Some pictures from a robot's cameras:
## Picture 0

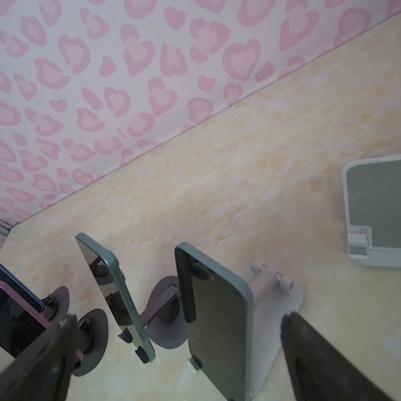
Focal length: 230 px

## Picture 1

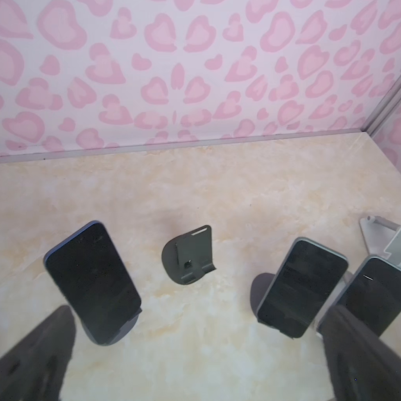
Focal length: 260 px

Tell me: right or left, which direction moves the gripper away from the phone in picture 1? left
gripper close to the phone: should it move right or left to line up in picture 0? left
